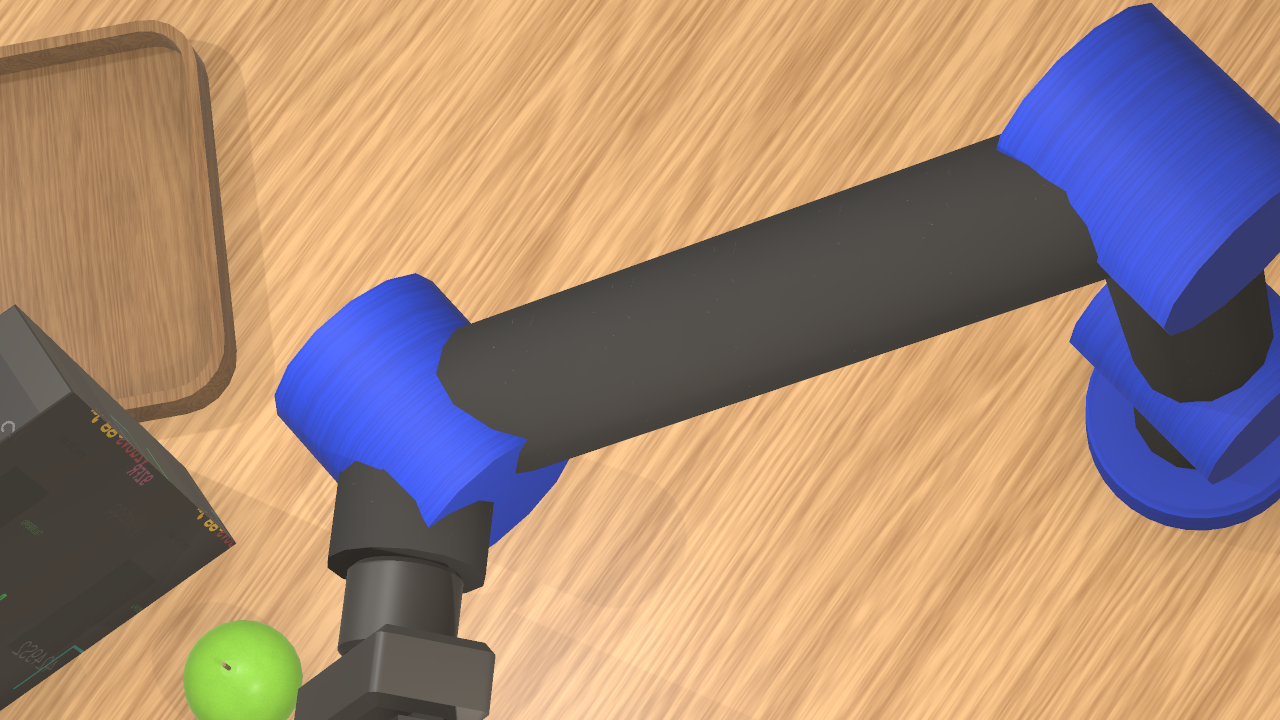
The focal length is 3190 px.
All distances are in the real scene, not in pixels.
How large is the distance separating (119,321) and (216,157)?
114 millimetres

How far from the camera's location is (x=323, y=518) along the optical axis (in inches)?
71.64

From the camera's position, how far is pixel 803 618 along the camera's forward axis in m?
1.763

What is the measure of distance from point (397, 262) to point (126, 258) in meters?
0.163

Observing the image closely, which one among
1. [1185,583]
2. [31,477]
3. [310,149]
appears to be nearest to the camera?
[31,477]

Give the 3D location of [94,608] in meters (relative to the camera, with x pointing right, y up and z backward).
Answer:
(-0.303, -0.138, -1.773)

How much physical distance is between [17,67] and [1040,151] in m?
0.828

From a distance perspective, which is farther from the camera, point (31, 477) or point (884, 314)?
point (31, 477)

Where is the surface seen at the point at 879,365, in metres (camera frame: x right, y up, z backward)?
(0.135, -0.003, -1.800)

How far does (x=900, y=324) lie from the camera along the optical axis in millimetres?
1338

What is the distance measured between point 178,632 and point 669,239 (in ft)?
1.177

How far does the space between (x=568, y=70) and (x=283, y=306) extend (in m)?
0.217

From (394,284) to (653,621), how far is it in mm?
402

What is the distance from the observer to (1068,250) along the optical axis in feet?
4.281

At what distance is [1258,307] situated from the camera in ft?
4.867

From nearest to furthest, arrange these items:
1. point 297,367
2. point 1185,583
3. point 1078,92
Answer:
point 1078,92 → point 297,367 → point 1185,583

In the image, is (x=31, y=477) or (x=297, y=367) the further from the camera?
(x=31, y=477)

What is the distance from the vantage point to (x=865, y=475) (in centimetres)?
178.2

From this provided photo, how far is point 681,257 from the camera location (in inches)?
54.29

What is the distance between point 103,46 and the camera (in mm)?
1910

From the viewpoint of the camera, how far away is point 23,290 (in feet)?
6.183

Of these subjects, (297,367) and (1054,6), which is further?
(1054,6)

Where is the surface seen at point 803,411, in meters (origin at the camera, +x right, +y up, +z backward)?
(0.092, -0.029, -1.798)
